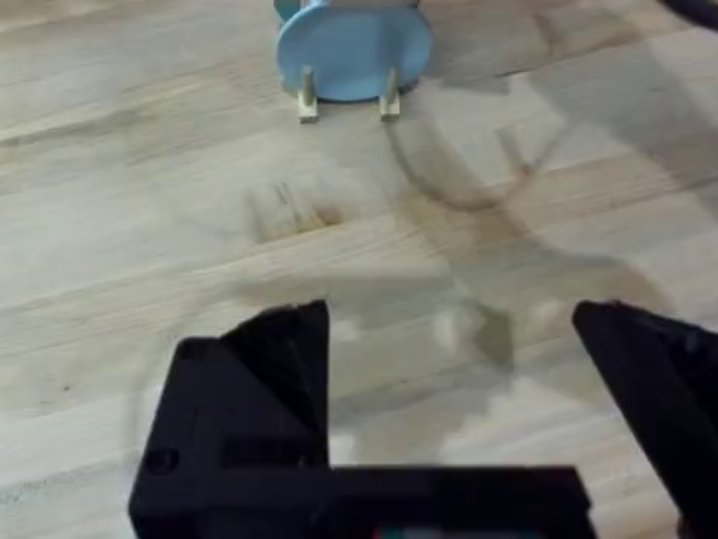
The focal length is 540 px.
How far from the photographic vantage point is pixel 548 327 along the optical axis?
460 millimetres

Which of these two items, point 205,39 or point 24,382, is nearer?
point 24,382

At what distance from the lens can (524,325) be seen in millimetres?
459

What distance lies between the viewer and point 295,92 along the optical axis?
45.4 cm

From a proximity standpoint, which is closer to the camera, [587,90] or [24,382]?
[24,382]

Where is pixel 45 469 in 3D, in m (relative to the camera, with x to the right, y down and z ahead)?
(-0.250, 0.159, 0.420)

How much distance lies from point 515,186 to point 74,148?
371mm

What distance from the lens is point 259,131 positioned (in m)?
0.46

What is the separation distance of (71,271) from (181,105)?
0.17 m

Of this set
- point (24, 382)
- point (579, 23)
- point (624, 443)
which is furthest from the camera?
point (579, 23)

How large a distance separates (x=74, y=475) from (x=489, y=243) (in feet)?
1.27

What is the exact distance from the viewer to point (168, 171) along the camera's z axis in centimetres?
44.8

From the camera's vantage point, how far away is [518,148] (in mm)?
472

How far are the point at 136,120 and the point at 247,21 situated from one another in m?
0.13

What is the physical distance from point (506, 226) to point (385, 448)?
20.9 centimetres

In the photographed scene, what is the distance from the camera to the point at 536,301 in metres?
0.46

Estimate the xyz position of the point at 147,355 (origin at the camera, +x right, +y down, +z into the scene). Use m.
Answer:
(-0.172, 0.070, 0.434)

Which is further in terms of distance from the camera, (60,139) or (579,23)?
(579,23)

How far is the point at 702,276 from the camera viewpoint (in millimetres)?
474

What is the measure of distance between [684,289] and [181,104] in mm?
450

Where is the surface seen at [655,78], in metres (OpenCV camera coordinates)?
(0.255, -0.164, 0.486)

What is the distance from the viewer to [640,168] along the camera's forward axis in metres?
0.48

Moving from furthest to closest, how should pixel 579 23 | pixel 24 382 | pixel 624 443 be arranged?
1. pixel 579 23
2. pixel 624 443
3. pixel 24 382
